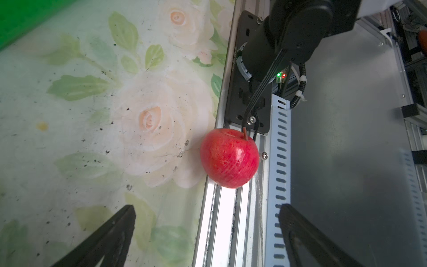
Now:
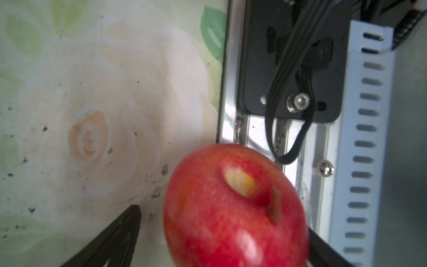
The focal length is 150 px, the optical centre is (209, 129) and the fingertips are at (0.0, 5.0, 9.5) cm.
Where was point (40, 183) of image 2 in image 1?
[116, 137]
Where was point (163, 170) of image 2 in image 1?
[185, 143]
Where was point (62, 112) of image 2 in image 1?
[139, 102]
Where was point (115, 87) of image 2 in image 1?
[168, 97]
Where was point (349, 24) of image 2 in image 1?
[271, 95]
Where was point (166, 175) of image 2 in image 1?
[187, 145]
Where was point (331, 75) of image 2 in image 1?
[264, 112]
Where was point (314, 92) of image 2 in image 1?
[258, 118]
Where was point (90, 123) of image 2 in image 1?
[152, 111]
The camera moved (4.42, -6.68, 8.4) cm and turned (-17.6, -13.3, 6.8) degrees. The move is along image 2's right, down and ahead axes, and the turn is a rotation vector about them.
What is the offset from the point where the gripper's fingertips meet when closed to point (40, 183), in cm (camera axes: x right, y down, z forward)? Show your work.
Match in image 1: (116, 137)
Lens distortion: small
Corrected for the turn = (116, 137) rotated by (17.6, 13.3, -6.8) degrees = (156, 100)
Shift in x = 156 - 40 = 116 px
Pixels from centre = 156 - 209 = -53 px
Depth = (focal length * move right - pixels from centre * move ahead) / shift = (150 * 4.42 - (-53) * 8.4) / 116 = (663 - (-445.2)) / 116 = 1108.2 / 116 = 9.6 cm
Right of the camera = (x - centre x) * depth / focal length = (40 - 209) * 9.6 / 150 = -10.8 cm
Down from the camera = (y - centre y) * depth / focal length = (183 - 129) * 9.6 / 150 = 3.5 cm
Offset = (right, down, depth) - fingertips = (-10.8, 3.5, 9.6) - (0.0, 5.0, 9.5) = (-10.8, -1.5, 0.1) cm
If I closed now, would that point be between the fingertips? no
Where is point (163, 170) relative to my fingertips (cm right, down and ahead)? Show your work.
Match in image 1: (185, 143)
Lens distortion: small
Corrected for the turn = (185, 143) rotated by (17.6, 13.3, -6.8) degrees = (219, 97)
Shift in y = 97 - 170 = -73 px
Pixels from centre = 97 - 129 = -32 px
Depth = (focal length * move down - pixels from centre * move ahead) / shift = (150 * (-6.68) - (-32) * 8.4) / (-73) = (-1002 - (-268.8)) / (-73) = -733.2 / (-73) = 10.0 cm
Right of the camera = (x - centre x) * depth / focal length = (163 - 209) * 10.0 / 150 = -3.1 cm
Down from the camera = (y - centre y) * depth / focal length = (170 - 129) * 10.0 / 150 = 2.7 cm
Offset = (right, down, depth) - fingertips = (-3.1, 2.7, 10.0) - (0.0, 5.0, 9.5) = (-3.1, -2.3, 0.5) cm
If I closed now, would that point be between the fingertips? no
